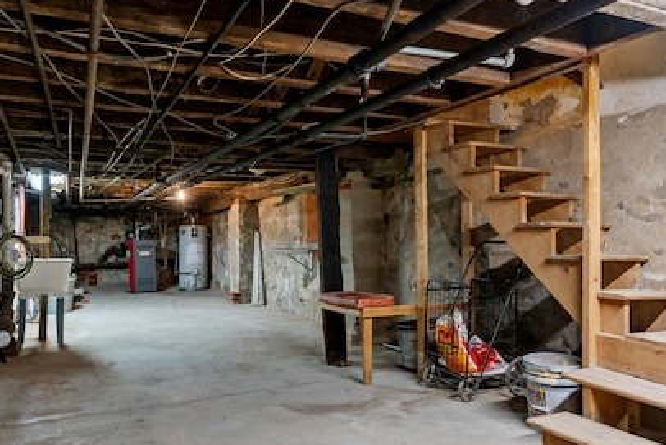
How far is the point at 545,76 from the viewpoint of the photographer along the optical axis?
3.12 metres

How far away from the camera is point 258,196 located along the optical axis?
26.6 ft

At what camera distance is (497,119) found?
13.1 feet

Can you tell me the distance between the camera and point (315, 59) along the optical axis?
2.72 meters

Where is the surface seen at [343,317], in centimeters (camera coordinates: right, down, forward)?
(8, 83, 430)

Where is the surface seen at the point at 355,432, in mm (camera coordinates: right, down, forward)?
(112, 1139, 2679)

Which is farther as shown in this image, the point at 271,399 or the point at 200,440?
the point at 271,399

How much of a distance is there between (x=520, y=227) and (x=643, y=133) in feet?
2.76

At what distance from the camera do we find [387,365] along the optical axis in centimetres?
425

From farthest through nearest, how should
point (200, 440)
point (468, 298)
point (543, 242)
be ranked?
point (468, 298) → point (543, 242) → point (200, 440)

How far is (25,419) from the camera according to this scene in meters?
2.79

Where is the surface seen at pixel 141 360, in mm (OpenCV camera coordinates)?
(-1718, 1235, 4269)

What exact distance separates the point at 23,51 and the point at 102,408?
2.14 m

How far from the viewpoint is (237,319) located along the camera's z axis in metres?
6.67

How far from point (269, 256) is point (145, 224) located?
551 centimetres

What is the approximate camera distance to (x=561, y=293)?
298 cm

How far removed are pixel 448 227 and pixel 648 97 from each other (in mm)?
1923

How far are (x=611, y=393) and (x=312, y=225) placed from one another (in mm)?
4623

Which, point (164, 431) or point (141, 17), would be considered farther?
point (164, 431)

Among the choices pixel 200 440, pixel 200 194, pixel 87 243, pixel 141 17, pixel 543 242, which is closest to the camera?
pixel 141 17

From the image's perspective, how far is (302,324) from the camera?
6343mm

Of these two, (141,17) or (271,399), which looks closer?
(141,17)

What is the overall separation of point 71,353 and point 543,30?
15.3 feet
